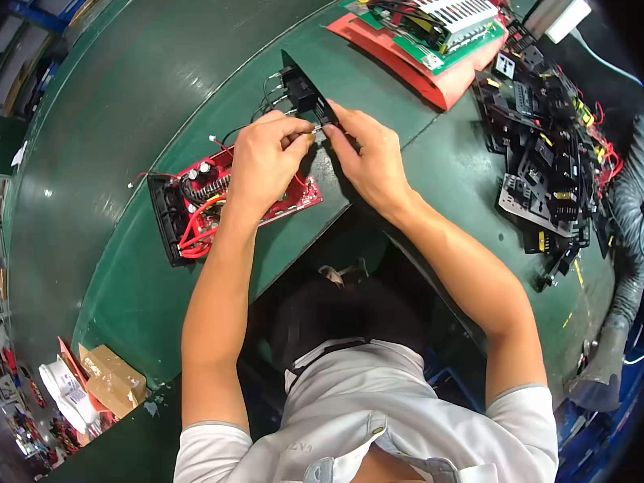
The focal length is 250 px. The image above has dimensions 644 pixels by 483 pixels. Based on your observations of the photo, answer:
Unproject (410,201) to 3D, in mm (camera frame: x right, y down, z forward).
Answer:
(100, -45, 266)

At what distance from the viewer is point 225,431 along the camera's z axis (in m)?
0.191

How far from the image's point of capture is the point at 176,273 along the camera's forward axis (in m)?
0.337

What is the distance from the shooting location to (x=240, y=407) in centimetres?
25.3

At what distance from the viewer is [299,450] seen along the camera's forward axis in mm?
177

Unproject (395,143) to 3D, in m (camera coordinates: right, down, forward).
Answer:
(0.079, -0.104, 0.239)

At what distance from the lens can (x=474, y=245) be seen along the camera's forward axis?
0.838 feet

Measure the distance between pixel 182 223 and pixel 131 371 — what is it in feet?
1.178

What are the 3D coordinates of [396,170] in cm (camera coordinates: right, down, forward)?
(7.9, -7.4, 24.6)

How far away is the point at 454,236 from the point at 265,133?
9.07 inches

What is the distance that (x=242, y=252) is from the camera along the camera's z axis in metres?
0.251

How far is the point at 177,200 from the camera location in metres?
0.306

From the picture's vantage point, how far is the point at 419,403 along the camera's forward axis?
0.745 ft

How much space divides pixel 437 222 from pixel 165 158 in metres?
0.404

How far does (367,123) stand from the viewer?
0.232 meters

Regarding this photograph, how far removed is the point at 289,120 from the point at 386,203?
13.6 cm
